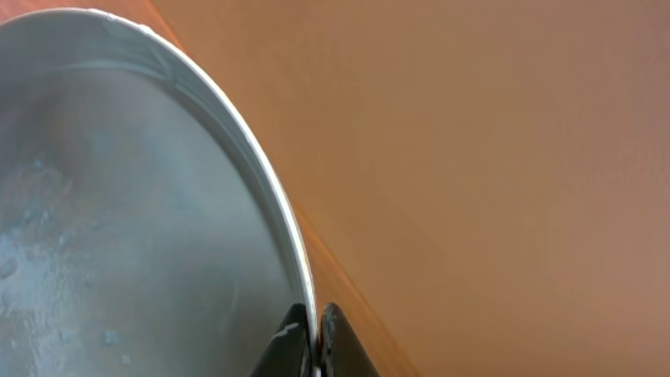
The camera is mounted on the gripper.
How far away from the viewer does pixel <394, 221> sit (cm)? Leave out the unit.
60.2
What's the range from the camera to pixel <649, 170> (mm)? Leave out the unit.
475
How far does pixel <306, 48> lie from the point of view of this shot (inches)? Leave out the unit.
20.6
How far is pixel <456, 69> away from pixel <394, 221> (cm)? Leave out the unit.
23.4
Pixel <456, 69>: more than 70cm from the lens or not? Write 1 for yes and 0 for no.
0
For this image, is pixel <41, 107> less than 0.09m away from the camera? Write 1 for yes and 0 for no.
0
